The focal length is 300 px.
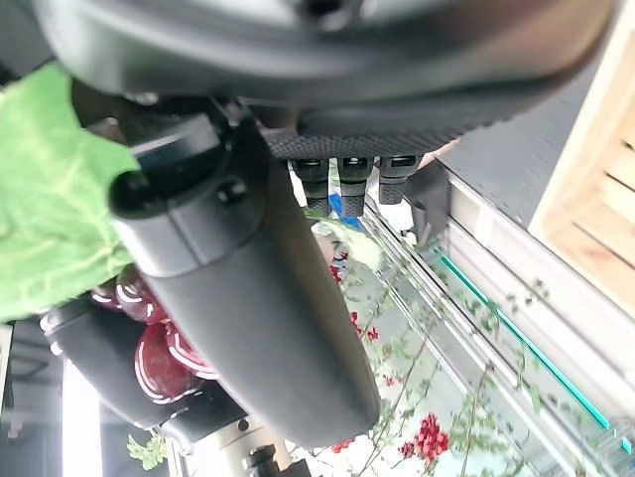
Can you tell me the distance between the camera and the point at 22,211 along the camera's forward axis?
0.253 ft

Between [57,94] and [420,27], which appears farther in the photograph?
[57,94]

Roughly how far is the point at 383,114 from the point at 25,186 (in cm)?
8.9

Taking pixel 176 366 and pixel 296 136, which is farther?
pixel 176 366

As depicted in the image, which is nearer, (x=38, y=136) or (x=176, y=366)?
(x=38, y=136)

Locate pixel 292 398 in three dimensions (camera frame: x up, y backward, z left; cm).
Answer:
(-3.7, -7.4, 0.6)

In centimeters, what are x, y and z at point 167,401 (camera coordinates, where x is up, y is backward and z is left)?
(-8.4, -16.5, 8.1)

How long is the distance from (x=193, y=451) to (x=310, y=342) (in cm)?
16.1

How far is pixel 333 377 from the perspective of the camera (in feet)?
0.244

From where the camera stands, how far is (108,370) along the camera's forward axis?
180 millimetres

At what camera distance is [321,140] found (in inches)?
3.40

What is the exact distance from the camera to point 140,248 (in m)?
0.052

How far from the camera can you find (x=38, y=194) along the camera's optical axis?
0.250ft

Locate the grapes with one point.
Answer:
[164, 359]

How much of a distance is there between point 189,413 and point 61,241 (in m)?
0.132

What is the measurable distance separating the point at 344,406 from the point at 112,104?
8.6 centimetres

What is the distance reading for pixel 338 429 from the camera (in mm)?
85

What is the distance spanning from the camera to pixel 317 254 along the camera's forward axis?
70mm
